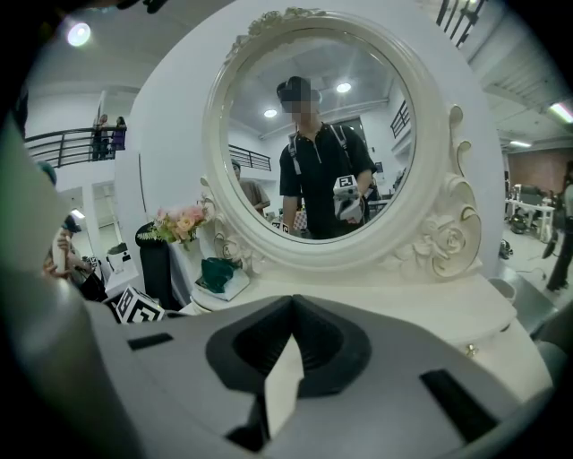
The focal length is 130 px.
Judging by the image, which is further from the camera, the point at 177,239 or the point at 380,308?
the point at 177,239

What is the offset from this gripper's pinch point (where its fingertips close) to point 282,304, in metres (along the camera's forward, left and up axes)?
(-0.017, -0.002, -0.002)

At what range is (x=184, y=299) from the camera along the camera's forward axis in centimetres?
88.5

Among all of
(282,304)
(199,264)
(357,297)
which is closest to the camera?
(282,304)

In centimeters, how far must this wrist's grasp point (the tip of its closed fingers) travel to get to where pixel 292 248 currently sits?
17.9

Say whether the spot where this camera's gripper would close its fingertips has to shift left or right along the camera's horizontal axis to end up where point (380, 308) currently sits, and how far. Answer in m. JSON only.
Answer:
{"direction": "right", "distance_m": 0.168}

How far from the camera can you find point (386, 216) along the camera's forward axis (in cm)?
21.0

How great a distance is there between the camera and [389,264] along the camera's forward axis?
0.217 metres

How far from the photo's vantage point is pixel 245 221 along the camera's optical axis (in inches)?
12.54

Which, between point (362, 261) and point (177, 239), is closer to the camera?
point (362, 261)

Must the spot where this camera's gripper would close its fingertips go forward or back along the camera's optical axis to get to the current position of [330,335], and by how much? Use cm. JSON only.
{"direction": "back", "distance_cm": 4.7}

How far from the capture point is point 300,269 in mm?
292

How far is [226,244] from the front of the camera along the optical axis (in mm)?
368

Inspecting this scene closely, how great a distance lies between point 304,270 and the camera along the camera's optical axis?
28.3 centimetres

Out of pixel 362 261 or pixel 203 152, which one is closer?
pixel 362 261

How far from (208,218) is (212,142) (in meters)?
0.221

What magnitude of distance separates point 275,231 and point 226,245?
15.4 centimetres

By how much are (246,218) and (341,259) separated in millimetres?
237

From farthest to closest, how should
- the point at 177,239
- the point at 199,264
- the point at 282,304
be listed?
the point at 199,264 → the point at 177,239 → the point at 282,304

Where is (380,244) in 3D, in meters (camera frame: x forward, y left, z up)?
(0.208, -0.158, -0.027)

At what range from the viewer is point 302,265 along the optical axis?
281 millimetres

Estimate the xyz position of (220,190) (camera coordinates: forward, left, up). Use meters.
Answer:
(0.330, 0.183, 0.101)

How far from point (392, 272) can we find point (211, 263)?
1.454 feet

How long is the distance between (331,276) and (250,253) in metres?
0.217

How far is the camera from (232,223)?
33.6 centimetres

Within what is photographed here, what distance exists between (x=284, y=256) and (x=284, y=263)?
0.054 feet

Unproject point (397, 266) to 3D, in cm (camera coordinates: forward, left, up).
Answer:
(21.0, -20.4, -7.2)
